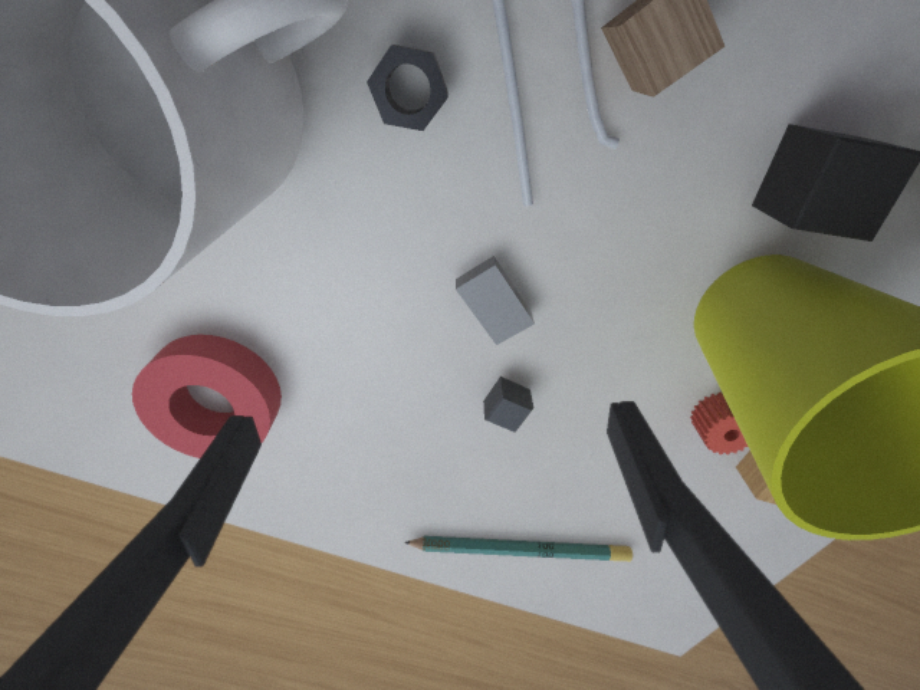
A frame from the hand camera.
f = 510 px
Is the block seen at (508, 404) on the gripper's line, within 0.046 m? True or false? false
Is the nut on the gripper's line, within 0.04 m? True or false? false
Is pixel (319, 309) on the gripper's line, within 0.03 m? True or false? false
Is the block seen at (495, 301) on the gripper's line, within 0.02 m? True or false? false
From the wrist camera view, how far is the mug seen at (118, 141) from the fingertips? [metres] 0.181 m
